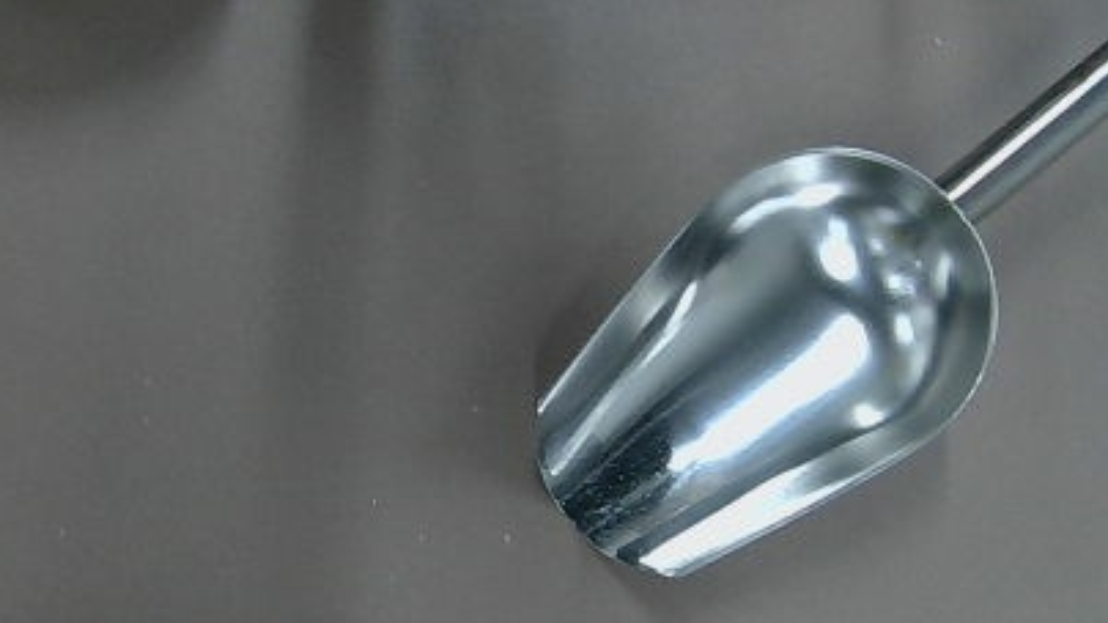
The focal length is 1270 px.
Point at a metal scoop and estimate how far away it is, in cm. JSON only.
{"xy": [802, 341], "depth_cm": 39.4}
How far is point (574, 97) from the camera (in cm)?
42.9
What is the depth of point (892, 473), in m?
0.412
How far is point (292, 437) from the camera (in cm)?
40.7
